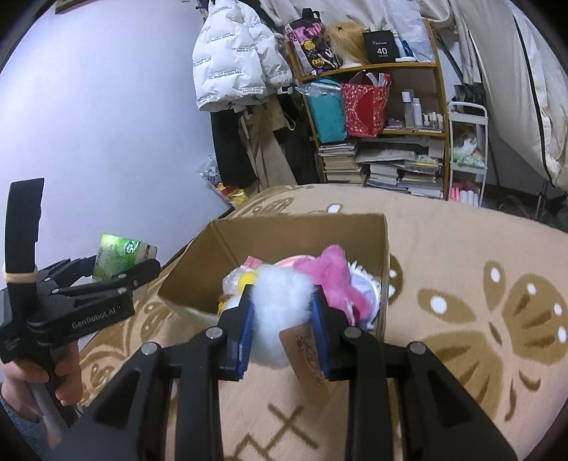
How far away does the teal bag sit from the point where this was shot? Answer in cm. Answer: 90.9
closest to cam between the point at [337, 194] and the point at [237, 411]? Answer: point at [237, 411]
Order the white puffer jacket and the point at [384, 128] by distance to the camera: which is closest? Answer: white puffer jacket
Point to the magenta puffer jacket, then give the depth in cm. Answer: No magenta puffer jacket in this image.
